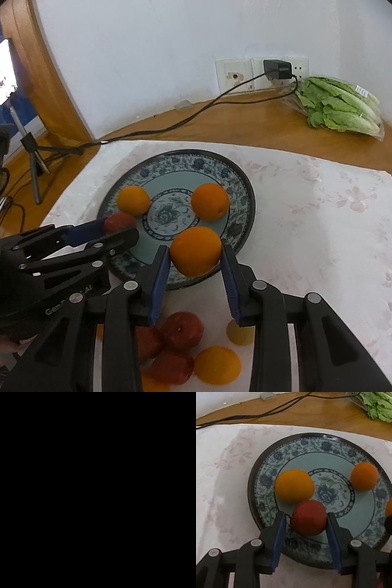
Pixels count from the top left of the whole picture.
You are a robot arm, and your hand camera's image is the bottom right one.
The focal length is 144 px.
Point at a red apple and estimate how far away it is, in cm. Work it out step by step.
Location: (309, 518)
Edges: (304, 536), (313, 499)
Apparent size = √((313 − 304)² + (536 − 499)²) = 38 px
Real size ≈ 3.1 cm
Depth = focal length × real size / apparent size = 144 × 3.1 / 38 = 11.7 cm
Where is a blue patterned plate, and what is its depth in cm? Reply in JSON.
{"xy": [324, 445], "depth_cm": 20.5}
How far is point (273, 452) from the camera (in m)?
0.174
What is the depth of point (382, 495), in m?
0.166
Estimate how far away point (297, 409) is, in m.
0.292
